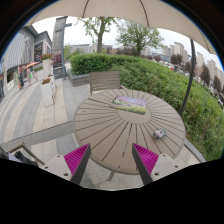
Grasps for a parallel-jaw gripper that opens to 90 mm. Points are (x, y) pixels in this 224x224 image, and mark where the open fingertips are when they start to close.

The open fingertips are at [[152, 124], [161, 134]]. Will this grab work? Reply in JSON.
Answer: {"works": false, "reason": "finger_hits_object"}

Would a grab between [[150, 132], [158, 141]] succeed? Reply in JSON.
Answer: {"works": false, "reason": "slips"}

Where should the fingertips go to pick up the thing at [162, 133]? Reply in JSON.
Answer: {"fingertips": [[156, 130], [163, 138]]}

